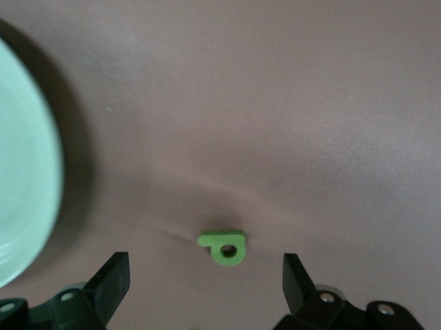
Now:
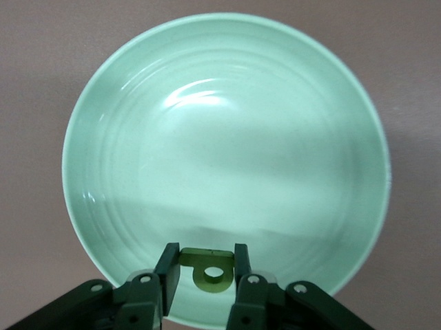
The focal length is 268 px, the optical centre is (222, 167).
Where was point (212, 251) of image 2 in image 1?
moved
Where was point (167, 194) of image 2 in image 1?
out of view
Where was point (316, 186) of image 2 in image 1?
[30, 172]
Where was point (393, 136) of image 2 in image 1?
[108, 136]
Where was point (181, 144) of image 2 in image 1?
out of view
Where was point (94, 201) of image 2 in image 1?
out of view
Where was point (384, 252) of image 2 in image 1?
[103, 248]
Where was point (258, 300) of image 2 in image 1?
on the gripper
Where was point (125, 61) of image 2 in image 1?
out of view
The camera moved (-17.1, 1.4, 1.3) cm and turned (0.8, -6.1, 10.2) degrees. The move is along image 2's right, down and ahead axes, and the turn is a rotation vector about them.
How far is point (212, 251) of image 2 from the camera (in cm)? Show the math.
Same point in image 1: it moved, so can't triangulate
Estimated depth ≈ 15.3 cm
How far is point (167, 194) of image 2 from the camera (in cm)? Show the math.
Same point in image 1: out of view, so can't triangulate
Estimated depth ≈ 19.0 cm
